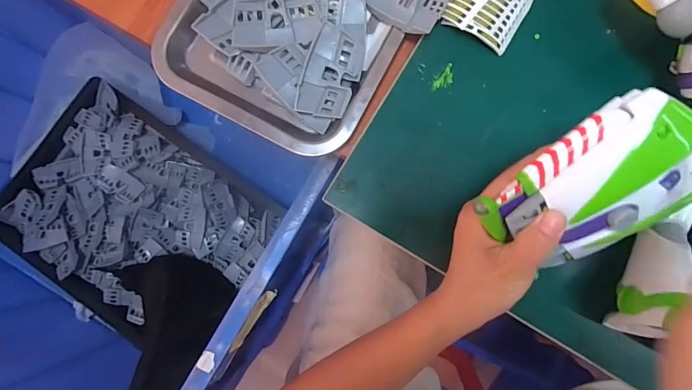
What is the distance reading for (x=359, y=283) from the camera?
1.386 ft

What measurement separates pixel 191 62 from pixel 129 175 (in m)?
0.396

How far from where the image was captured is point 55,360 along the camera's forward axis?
0.605 m

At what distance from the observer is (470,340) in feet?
3.294

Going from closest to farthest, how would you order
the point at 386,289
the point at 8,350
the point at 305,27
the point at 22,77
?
1. the point at 305,27
2. the point at 386,289
3. the point at 8,350
4. the point at 22,77

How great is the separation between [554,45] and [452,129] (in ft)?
0.374

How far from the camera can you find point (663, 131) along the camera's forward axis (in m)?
0.199

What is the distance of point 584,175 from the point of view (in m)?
0.214

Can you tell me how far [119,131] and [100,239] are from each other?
0.184 meters

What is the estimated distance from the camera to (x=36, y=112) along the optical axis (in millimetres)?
694

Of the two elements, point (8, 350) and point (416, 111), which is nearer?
point (416, 111)

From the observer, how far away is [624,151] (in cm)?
20.5

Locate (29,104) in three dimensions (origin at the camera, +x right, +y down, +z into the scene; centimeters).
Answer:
(-54.0, -15.4, 68.2)

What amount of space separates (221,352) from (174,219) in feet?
1.192

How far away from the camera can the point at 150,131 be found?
0.674m

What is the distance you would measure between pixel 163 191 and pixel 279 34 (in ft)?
1.472

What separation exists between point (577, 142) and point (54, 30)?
784mm

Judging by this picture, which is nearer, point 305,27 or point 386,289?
point 305,27

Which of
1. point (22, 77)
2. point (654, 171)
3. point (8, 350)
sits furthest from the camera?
point (22, 77)

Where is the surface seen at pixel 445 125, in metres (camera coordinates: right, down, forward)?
(0.083, -0.057, 0.321)

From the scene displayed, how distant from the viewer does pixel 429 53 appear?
327 millimetres

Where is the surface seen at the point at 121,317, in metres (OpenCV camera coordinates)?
(-0.373, 0.203, 0.665)

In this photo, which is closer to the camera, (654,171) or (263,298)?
(654,171)
